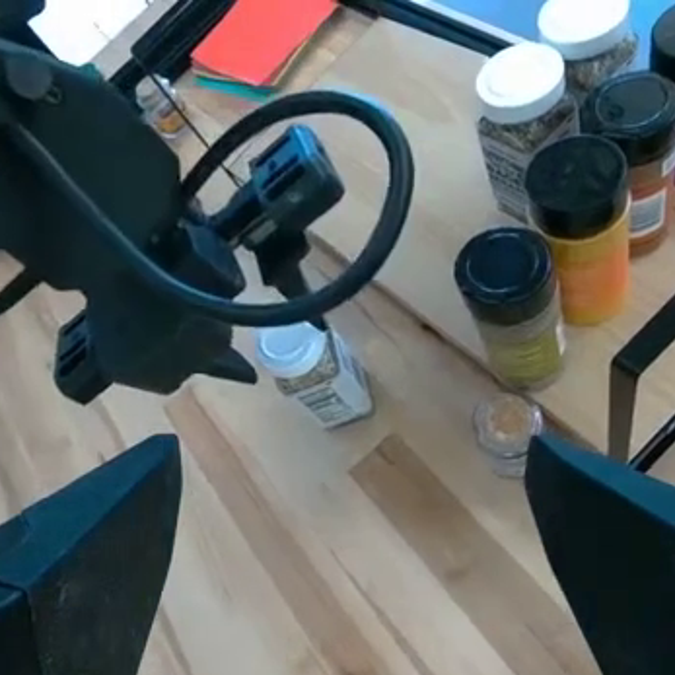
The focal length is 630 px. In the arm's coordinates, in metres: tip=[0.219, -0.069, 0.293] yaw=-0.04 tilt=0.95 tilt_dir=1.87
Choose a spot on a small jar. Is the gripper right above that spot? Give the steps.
Small jar: pixel (504, 269)
Spot straight below the gripper: (541, 628)
Gap right in the image ≈ 0.024 m, ignoring height (the point only appears left of the landing spot because of the viewpoint)
Gap up in the image ≈ 0.137 m
Image right, in the arm's axes = (cos(yaw), sin(yaw)) = (cos(-0.04), sin(-0.04)) = (0.999, -0.040)
Image up, in the arm's axes = (-sin(yaw), cos(yaw)) = (0.040, 0.999)
Move = gap right * image right + gap up * image up = 0.024 * (0.999, -0.040) + 0.137 * (0.040, 0.999) = (0.029, 0.136) m
Target = tip + move = (0.219, -0.069) + (0.029, 0.136) = (0.248, 0.067) m
Length of the move = sqrt(0.029^2 + 0.136^2) = 0.139 m
Lined up (within 0.02 m)? 0.139 >= 0.02, so no
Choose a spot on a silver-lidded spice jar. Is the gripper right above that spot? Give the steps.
Silver-lidded spice jar: pixel (590, 32)
Spot straight below the gripper: (541, 628)
Gap right in the image ≈ 0.087 m
Gap up in the image ≈ 0.267 m
Image right, in the arm's axes = (cos(yaw), sin(yaw)) = (cos(-0.04), sin(-0.04)) = (0.999, -0.040)
Image up, in the arm's axes = (-sin(yaw), cos(yaw)) = (0.040, 0.999)
Move = gap right * image right + gap up * image up = 0.087 * (0.999, -0.040) + 0.267 * (0.040, 0.999) = (0.098, 0.263) m
Target = tip + move = (0.219, -0.069) + (0.098, 0.263) = (0.317, 0.194) m
Length of the move = sqrt(0.098^2 + 0.263^2) = 0.281 m
Lined up (within 0.02 m)? 0.281 >= 0.02, so no
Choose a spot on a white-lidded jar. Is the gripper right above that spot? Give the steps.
White-lidded jar: pixel (310, 362)
Spot straight below the gripper: (541, 628)
Gap right in the image ≈ -0.095 m
Gap up in the image ≈ 0.138 m
Image right, in the arm's axes = (cos(yaw), sin(yaw)) = (cos(-0.04), sin(-0.04)) = (0.999, -0.040)
Image up, in the arm's axes = (-sin(yaw), cos(yaw)) = (0.040, 0.999)
Move = gap right * image right + gap up * image up = -0.095 * (0.999, -0.040) + 0.138 * (0.040, 0.999) = (-0.089, 0.142) m
Target = tip + move = (0.219, -0.069) + (-0.089, 0.142) = (0.130, 0.073) m
Length of the move = sqrt((-0.089)^2 + 0.142^2) = 0.168 m
Lined up (within 0.02 m)? 0.168 >= 0.02, so no
